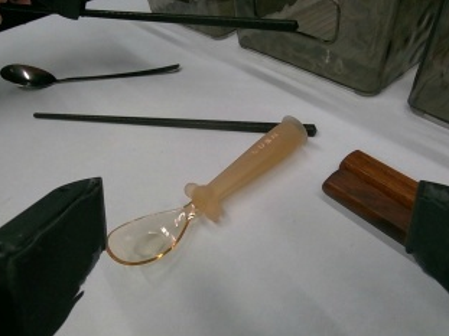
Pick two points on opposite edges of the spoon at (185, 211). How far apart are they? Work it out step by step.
True span ~ 12.8 cm
Edges: (113, 259), (305, 133)
Span in the image = sqrt((305 - 113)**2 + (259 - 133)**2) = 230 px
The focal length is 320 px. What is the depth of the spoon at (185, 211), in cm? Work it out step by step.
Distance from the camera = focal length * true span / span in the image = 320 * 12.8 / 230 = 17.8 cm
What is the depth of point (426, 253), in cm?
8.0
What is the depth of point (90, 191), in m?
0.075
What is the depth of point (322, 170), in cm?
18.0
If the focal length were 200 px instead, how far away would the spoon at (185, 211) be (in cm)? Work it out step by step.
Distance from the camera = focal length * true span / span in the image = 200 * 12.8 / 230 = 11.1 cm
